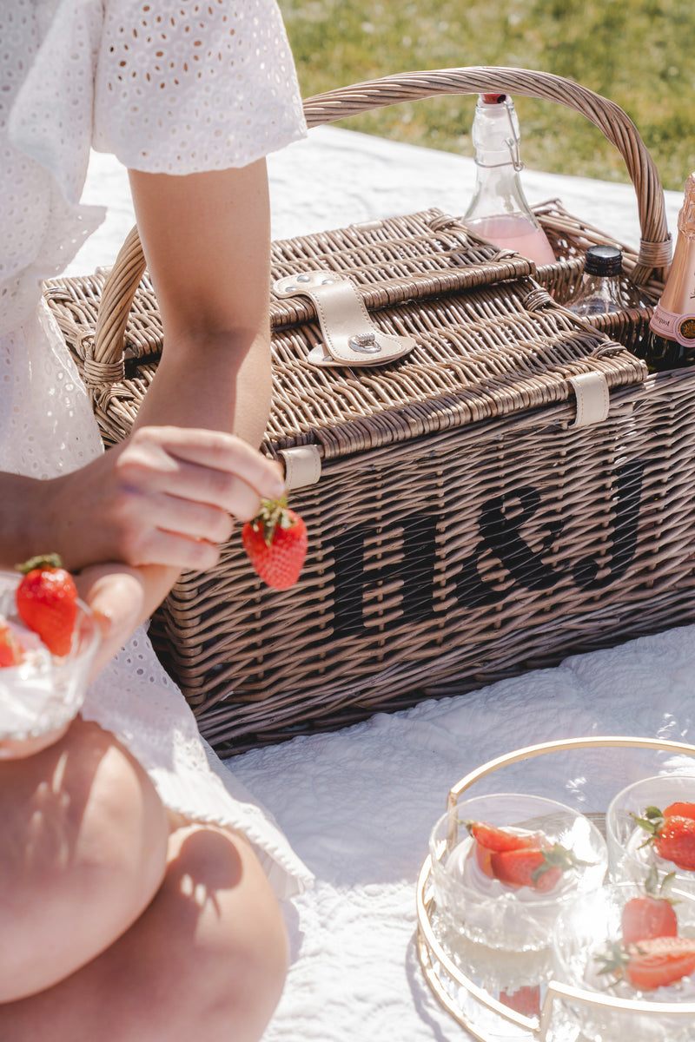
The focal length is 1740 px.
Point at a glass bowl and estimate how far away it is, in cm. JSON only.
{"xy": [498, 900], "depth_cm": 101.0}
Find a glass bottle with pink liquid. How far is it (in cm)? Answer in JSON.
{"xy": [502, 183], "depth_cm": 144.3}
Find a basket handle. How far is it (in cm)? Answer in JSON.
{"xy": [393, 95], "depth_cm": 121.4}
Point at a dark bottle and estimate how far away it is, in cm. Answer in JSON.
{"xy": [600, 283], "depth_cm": 136.3}
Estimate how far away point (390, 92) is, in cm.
121.4
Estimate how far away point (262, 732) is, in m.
1.26
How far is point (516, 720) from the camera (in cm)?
129.3
